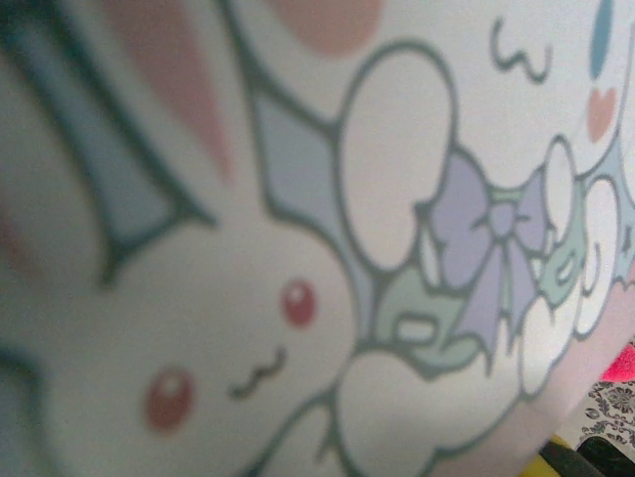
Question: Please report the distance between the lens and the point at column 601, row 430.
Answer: ~20.2 in

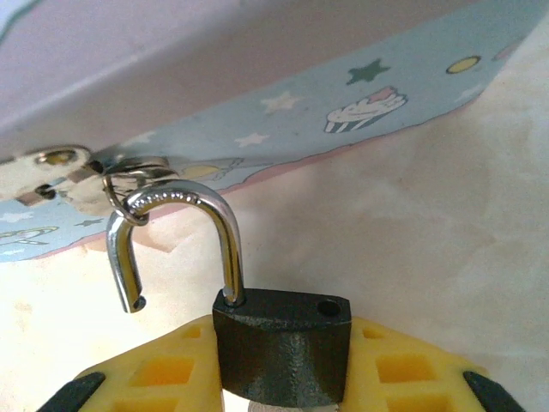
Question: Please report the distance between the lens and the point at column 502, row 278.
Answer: ~3.3 in

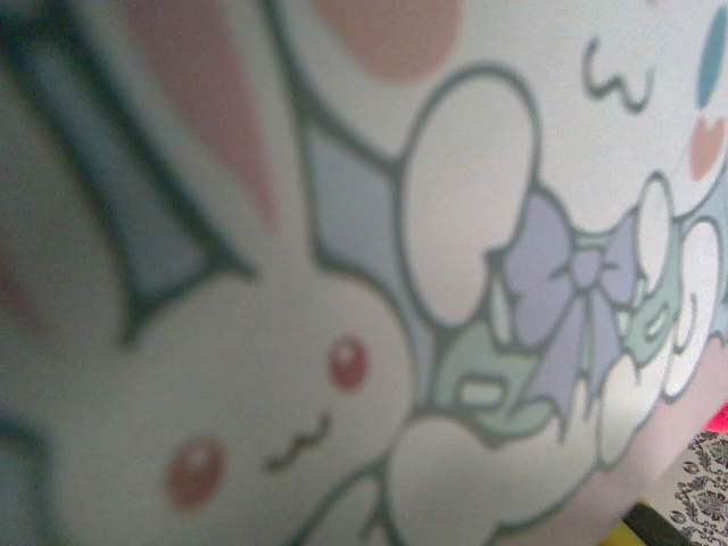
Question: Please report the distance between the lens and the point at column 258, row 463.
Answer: ~1.2 in

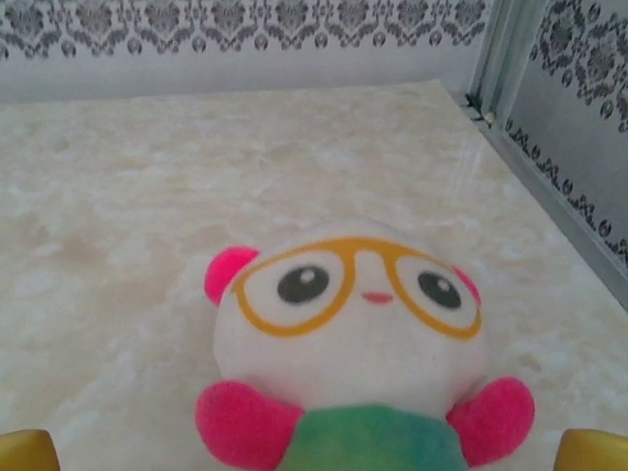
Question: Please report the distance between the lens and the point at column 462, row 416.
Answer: ~7.6 in

